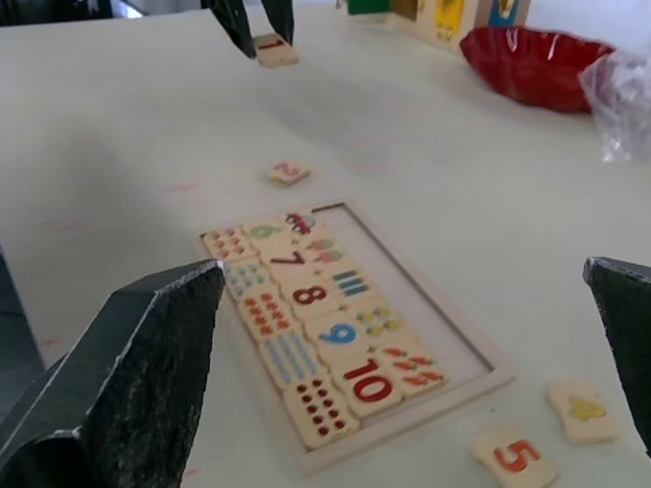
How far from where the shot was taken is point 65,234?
0.368 metres

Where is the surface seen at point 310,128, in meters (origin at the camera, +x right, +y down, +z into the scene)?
(-0.016, -0.115, 0.522)

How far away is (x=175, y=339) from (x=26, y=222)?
35.3 centimetres

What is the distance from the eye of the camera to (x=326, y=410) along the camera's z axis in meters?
0.259

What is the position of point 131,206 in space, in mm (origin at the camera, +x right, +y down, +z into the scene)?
(-146, -28, 399)

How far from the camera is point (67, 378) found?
2.45 inches

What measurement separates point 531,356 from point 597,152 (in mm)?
311

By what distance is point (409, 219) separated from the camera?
40.1cm

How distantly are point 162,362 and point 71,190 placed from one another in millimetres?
385

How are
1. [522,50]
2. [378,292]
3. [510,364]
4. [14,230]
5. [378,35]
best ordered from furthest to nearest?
[378,35] → [522,50] → [14,230] → [378,292] → [510,364]

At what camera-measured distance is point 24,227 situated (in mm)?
373

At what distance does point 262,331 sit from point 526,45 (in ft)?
1.999

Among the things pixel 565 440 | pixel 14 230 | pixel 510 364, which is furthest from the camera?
pixel 14 230

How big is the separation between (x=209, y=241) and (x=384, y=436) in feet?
0.603

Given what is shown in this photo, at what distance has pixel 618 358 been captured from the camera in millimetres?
87

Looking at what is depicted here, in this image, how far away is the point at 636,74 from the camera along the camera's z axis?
0.540m

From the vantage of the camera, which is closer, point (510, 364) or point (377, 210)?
point (510, 364)

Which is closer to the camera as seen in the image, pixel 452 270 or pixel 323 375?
pixel 323 375

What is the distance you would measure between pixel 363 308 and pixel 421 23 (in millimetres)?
600

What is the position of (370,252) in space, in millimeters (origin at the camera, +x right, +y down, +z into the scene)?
(31, 6, 364)

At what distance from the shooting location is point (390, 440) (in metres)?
0.250

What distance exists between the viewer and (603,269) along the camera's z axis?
0.092 m
